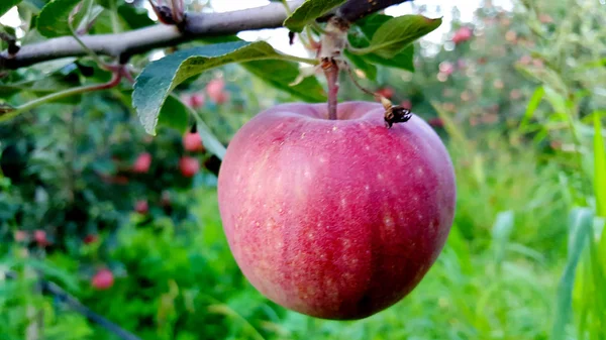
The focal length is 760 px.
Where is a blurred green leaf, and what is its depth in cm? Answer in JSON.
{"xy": [185, 70], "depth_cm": 23.7}
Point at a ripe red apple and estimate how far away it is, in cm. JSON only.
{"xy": [335, 207], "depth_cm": 25.1}
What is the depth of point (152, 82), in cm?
24.2
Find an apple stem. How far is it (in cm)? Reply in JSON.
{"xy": [332, 89], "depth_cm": 27.3}
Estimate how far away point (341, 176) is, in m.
0.250
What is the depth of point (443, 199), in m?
0.269
